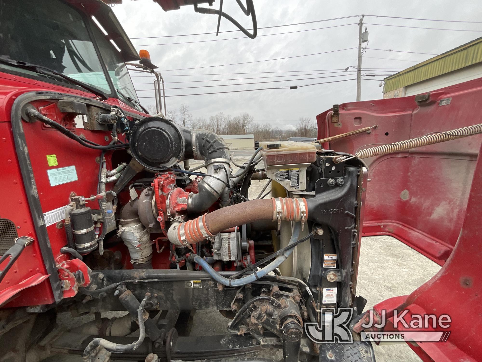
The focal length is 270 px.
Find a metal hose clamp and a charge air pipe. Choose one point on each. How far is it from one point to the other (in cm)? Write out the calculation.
Metal hose clamp: at (278, 212), depth ≈ 102.8 cm
Charge air pipe: at (237, 218), depth ≈ 105.2 cm
Difference in the image plane ≈ 15.9 cm
Depth difference = 105.2 - 102.8 = 2.4 cm
Straight-line distance = √(difference in the image plane² + depth difference²) = √(15.9² + 2.4²) = 16.1 cm
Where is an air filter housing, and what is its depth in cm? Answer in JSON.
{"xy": [157, 143], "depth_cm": 130.0}
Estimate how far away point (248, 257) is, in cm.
134.7
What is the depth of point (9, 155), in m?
0.91
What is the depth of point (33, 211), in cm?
94.7
